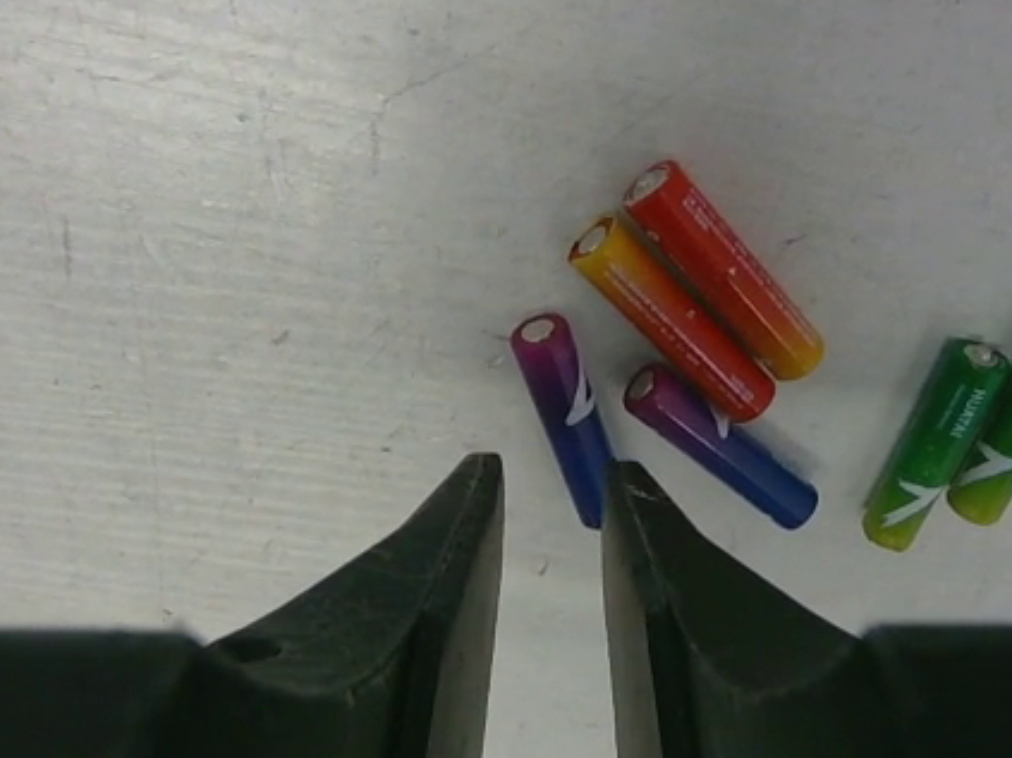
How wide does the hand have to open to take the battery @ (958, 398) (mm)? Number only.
11
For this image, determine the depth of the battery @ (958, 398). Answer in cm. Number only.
16.1
